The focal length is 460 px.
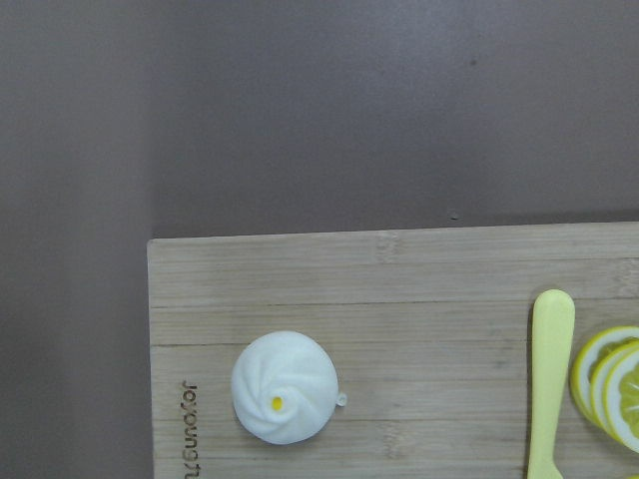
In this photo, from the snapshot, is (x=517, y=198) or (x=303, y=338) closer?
(x=303, y=338)

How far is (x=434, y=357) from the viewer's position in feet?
0.868

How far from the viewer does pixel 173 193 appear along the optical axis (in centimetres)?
29.2

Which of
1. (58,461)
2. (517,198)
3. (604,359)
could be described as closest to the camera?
(604,359)

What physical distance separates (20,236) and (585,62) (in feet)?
1.209

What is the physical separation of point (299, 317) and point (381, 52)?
0.555 feet

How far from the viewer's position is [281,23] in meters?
0.287

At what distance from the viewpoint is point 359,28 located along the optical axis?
11.19 inches

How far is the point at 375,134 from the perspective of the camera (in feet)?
0.932

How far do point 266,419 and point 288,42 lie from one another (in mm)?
221

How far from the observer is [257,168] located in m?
0.289

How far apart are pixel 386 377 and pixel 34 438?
232 millimetres

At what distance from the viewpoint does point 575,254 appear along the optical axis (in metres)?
0.259

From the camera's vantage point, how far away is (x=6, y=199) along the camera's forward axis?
0.299 metres

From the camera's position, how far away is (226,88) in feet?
0.951

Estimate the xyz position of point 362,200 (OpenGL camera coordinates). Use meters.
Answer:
(0.026, 0.023, -0.284)

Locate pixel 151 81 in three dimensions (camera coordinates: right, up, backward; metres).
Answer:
(-0.107, 0.099, -0.293)

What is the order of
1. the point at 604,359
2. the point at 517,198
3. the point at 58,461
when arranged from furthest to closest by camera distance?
the point at 58,461 → the point at 517,198 → the point at 604,359

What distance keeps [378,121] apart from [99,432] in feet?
0.871

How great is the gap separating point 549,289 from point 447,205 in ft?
0.242

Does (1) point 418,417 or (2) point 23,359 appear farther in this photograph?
(2) point 23,359

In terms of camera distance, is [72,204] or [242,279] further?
[72,204]

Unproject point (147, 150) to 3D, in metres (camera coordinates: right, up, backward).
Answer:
(-0.110, 0.056, -0.293)
